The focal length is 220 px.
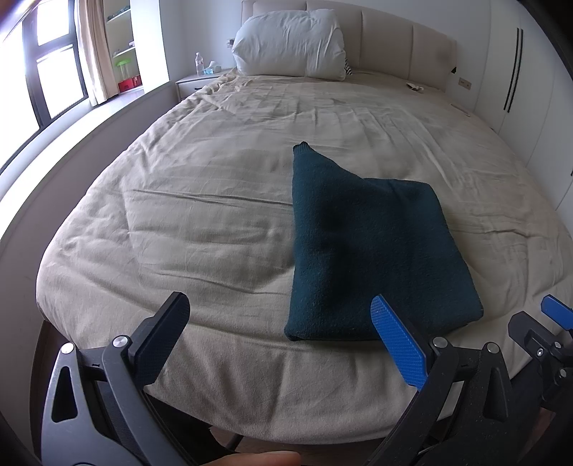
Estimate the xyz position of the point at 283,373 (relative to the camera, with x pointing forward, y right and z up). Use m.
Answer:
(0.166, 0.001, -0.126)

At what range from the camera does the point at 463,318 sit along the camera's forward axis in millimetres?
169

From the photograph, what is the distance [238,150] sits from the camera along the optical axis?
395 millimetres

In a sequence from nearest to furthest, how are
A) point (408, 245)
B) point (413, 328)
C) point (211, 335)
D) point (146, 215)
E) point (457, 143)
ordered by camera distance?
point (413, 328) → point (211, 335) → point (408, 245) → point (146, 215) → point (457, 143)

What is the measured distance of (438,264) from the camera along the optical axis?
216mm

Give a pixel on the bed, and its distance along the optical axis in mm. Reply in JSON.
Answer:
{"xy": [201, 215], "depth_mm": 282}

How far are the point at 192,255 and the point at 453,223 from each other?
411 mm

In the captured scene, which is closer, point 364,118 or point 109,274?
point 109,274

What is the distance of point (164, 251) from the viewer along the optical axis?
244 mm

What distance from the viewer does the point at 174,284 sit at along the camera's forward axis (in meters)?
0.216

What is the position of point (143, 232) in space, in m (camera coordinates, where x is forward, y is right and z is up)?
(0.261, -0.191, -0.001)

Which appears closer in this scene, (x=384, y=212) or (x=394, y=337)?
(x=394, y=337)

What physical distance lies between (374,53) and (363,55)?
0.322 feet

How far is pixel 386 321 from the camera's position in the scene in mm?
89

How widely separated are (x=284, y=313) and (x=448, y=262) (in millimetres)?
205

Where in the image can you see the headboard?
(394, 39)

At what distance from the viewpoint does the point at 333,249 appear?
21.2 centimetres

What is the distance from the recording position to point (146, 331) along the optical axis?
7.0 cm

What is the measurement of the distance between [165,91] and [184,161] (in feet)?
4.996
